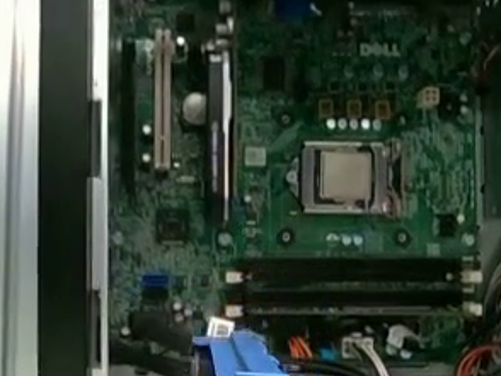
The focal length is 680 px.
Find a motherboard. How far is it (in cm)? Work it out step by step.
Position in the image: (293, 148)
Opposite edges: (278, 337), (303, 8)
Span in the image = sqrt((303 - 278)**2 + (337 - 8)**2) = 330 px
Real span ~ 20.9 cm
Distance = focal length * real span / span in the image = 680 * 20.9 / 330 = 43.1 cm
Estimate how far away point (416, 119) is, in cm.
43.3
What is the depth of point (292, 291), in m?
0.414
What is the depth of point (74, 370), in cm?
26.1
